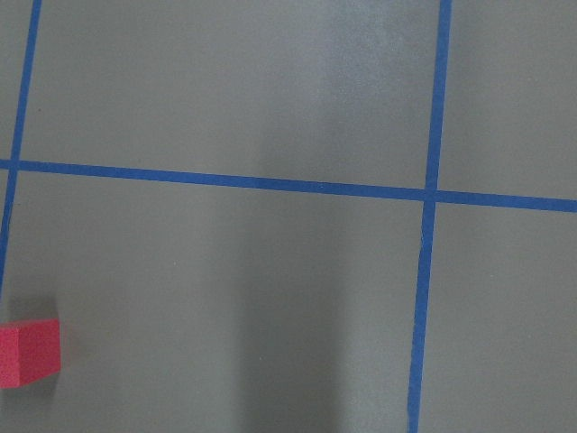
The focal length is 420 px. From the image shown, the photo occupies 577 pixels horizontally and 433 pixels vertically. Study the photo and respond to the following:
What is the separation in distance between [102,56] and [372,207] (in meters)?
0.302

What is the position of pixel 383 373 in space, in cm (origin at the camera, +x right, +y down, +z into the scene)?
(8.1, 13.6, 35.6)

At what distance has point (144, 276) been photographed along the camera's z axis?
391 mm

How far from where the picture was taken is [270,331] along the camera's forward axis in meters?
0.372

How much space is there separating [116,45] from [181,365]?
1.032 feet

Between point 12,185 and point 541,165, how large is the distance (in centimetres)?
49.4

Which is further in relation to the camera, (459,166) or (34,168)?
(34,168)

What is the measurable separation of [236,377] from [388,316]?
146 mm

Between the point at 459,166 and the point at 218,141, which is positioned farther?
the point at 218,141

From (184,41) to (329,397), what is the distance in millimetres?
353

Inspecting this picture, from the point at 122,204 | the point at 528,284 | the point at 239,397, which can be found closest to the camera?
the point at 528,284

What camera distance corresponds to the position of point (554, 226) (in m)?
0.342

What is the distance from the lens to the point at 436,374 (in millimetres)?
349

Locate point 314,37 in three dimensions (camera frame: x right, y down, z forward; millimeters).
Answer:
(23, -162, 380)

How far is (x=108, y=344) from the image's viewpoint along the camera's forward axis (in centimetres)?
39.3

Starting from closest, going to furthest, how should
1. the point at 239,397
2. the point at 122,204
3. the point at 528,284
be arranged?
the point at 528,284, the point at 239,397, the point at 122,204

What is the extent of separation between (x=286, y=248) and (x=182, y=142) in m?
0.141

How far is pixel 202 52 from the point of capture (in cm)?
39.5

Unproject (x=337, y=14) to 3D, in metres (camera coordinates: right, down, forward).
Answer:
(0.045, -0.182, 0.378)

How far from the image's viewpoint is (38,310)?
0.405m

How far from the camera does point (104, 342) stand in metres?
0.393

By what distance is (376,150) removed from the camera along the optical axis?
0.367 metres
